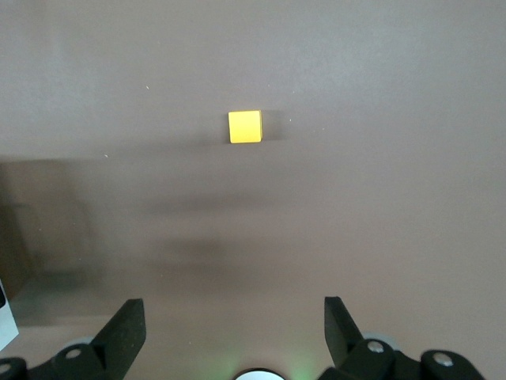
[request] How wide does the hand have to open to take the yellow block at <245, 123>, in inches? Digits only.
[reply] 2.1
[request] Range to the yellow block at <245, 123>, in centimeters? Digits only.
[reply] 50.8
